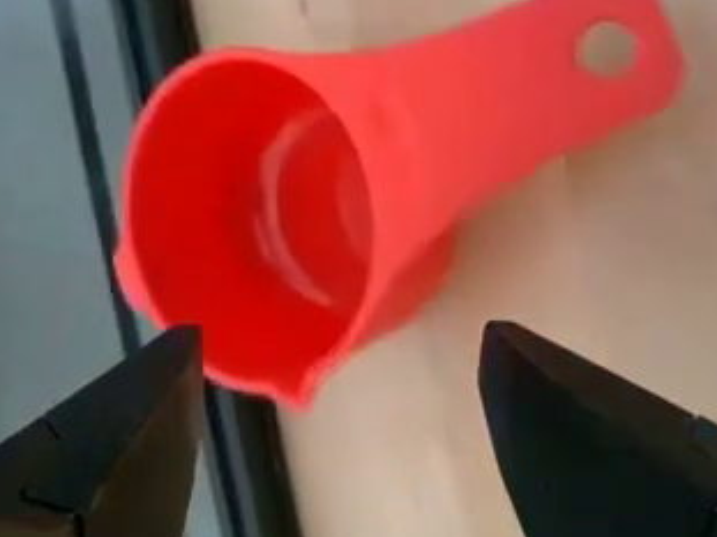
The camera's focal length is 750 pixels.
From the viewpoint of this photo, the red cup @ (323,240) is 21.6 centimetres away.
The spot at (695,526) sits 6.5 centimetres from the camera.
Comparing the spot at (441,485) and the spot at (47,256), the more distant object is the spot at (47,256).
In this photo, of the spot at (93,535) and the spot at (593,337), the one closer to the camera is the spot at (93,535).
